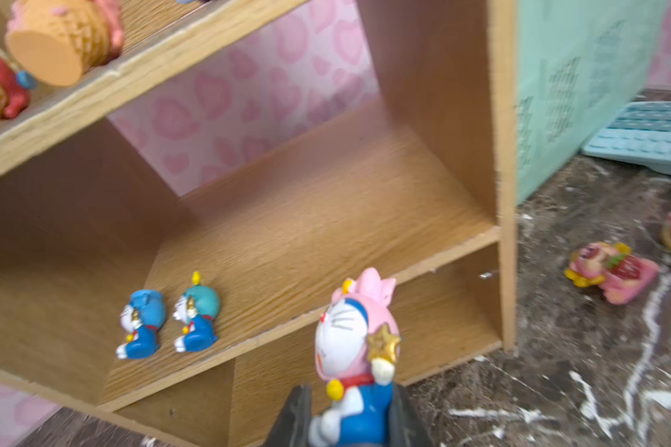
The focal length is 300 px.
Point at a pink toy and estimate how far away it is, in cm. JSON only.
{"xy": [604, 266], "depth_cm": 28.5}
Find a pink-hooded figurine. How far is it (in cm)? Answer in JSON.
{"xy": [357, 339], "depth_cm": 8.9}
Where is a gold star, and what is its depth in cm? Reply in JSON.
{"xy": [384, 343], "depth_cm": 8.7}
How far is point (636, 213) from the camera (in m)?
0.340
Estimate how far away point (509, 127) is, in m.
0.145
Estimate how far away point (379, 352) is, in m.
0.085
